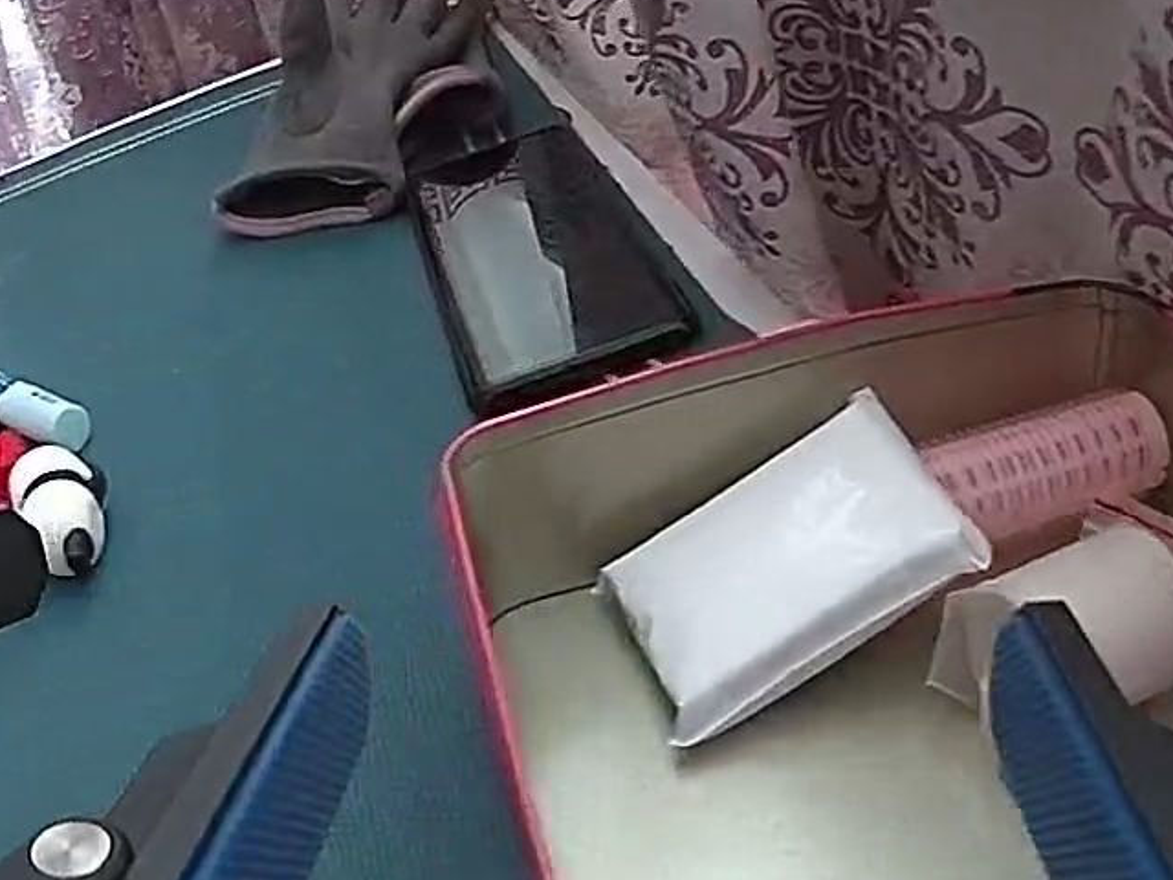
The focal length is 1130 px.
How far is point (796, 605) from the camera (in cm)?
22.7
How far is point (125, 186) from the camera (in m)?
0.550
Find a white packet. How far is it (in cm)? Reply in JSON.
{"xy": [774, 580], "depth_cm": 23.4}
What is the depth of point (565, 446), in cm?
24.5
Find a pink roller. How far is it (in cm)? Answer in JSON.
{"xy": [1029, 472], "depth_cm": 25.9}
